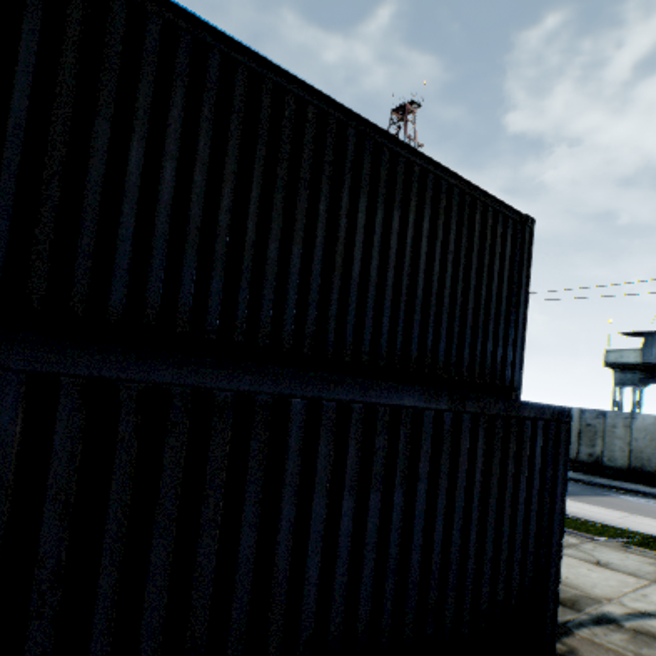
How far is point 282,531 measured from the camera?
349cm

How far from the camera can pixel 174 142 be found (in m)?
4.57

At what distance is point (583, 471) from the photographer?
28880 mm

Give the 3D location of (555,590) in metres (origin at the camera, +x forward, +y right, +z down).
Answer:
(6.17, 2.57, 3.01)

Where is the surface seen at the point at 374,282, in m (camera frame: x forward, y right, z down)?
(6.34, 0.52, -0.52)

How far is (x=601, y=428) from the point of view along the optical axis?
28.7 metres

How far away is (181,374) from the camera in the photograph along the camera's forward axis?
2983 mm

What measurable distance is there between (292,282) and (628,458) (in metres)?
27.8

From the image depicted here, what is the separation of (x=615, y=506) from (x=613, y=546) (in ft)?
27.8

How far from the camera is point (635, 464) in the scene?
27.3m

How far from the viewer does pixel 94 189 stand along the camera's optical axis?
4.08 metres

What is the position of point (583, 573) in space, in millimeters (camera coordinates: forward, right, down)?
(10214, 4761, 4645)

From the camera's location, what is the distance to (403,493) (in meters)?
4.38

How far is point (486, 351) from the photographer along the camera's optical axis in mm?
8042
